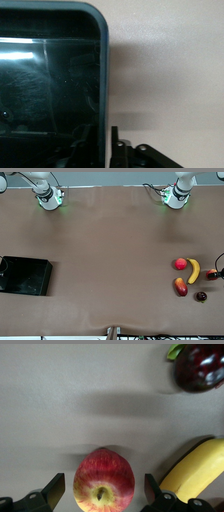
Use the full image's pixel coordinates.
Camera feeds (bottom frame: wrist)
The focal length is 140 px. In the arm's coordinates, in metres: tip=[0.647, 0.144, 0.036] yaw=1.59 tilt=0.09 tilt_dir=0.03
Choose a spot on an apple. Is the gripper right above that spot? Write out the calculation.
Apple: pixel (104, 481)
Going straight down, the gripper lands at: (104, 480)
Offset right in the picture ~ 0.001 m
Offset up in the picture ~ 0.014 m
Picture right, in the arm's axes = (cos(yaw), sin(yaw)) = (cos(1.59), sin(1.59)) = (-0.019, 1.000)
Picture up, in the arm's axes = (-sin(yaw), cos(yaw)) = (-1.000, -0.019)
Move = offset right * picture right + offset up * picture up = 0.001 * (-0.019, 1.000) + 0.014 * (-1.000, -0.019) = (-0.014, 0.001) m
Goal = tip + move = (0.647, 0.144) + (-0.014, 0.001) = (0.633, 0.145) m
Distance to move = sqrt((-0.014)**2 + 0.001**2) = 0.014 m
Lined up (within 0.02 m)? 0.014 < 0.02, so yes
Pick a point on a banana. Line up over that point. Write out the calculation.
Banana: pixel (195, 475)
Going straight down, the gripper lands at: (104, 480)
Offset right in the picture ~ 0.113 m
Offset up in the picture ~ 0.003 m
Picture right, in the arm's axes = (cos(yaw), sin(yaw)) = (cos(1.59), sin(1.59)) = (-0.019, 1.000)
Picture up, in the arm's axes = (-sin(yaw), cos(yaw)) = (-1.000, -0.019)
Move = offset right * picture right + offset up * picture up = 0.113 * (-0.019, 1.000) + 0.003 * (-1.000, -0.019) = (-0.005, 0.113) m
Goal = tip + move = (0.647, 0.144) + (-0.005, 0.113) = (0.642, 0.257) m
Distance to move = sqrt((-0.005)**2 + 0.113**2) = 0.113 m
Lined up already (within 0.02 m)? 0.113 >= 0.02, so no
